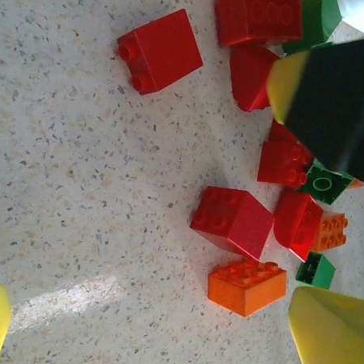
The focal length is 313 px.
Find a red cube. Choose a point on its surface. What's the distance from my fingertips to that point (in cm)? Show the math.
Where the fingertips would meet: pixel (148, 302), depth ≈ 9.3 cm
Red cube: pixel (231, 222), depth ≈ 18.2 cm
Forward = object depth - fingertip depth = 18.2 - 9.3 = 8.9 cm
Right of the fingertips ≈ 5.0 cm
Down from the fingertips ≈ -1.4 cm
Straight-line distance = √(forward² + right² + down²) = √(8.9² + 5.0² + (-1.4)²) = 10.3 cm
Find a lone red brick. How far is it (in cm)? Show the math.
Position in the image: (160, 52)
Edges: (147, 24), (174, 82)
Apparent size = √((174 - 147)² + (82 - 24)²) = 64 px
Real size ≈ 3.1 cm
Distance = focal length × real size / apparent size = 313 × 3.1 / 64 = 15.2 cm
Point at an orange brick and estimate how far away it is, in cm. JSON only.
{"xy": [246, 288], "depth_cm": 19.8}
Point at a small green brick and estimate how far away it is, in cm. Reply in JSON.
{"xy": [315, 269], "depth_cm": 29.0}
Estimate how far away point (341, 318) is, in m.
0.070
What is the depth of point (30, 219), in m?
0.144
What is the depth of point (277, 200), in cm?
26.2
